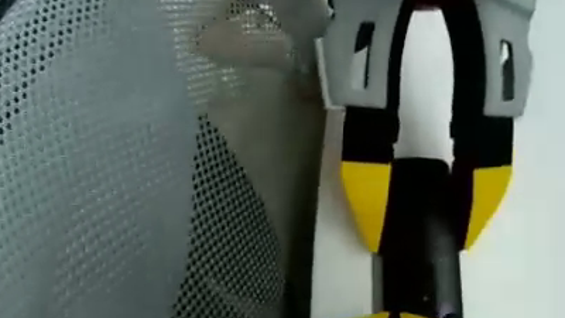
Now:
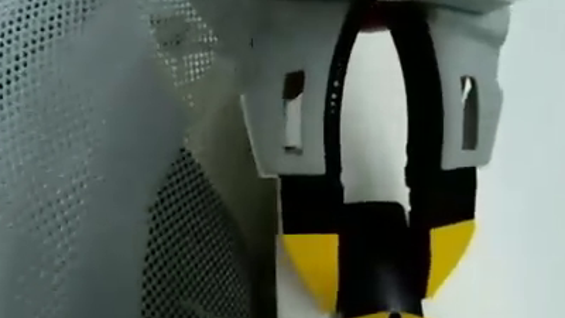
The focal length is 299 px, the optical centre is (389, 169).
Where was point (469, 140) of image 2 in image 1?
[507, 95]
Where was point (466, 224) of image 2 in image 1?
[504, 169]
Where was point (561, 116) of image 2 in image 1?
out of view
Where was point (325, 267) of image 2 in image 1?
[375, 202]
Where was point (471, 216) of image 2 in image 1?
[508, 164]
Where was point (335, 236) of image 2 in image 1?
[389, 168]
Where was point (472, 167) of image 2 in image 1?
[509, 117]
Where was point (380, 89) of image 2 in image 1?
[427, 70]
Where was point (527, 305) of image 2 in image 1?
[556, 274]
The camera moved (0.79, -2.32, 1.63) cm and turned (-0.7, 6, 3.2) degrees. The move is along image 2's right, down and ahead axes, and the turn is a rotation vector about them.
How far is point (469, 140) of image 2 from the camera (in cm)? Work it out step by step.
Match in image 1: (507, 95)
Lens distortion: too large to triangulate
Depth by eye: about 10.9 cm
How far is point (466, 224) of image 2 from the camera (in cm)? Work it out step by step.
Match in image 1: (504, 169)
Lens distortion: too large to triangulate
Depth by eye: about 11.6 cm
